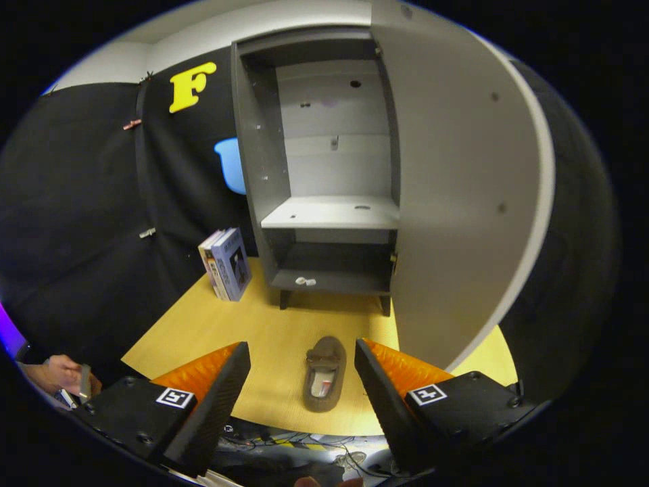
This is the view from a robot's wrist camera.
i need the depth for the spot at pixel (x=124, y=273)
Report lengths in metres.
0.680m
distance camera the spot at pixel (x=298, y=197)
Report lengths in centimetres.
74.4cm
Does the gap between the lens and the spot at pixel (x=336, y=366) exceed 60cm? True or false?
false
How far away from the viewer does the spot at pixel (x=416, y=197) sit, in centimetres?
33.3cm
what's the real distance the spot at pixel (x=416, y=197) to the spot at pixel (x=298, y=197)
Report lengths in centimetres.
48.5cm
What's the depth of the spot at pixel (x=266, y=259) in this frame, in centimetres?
54.3cm
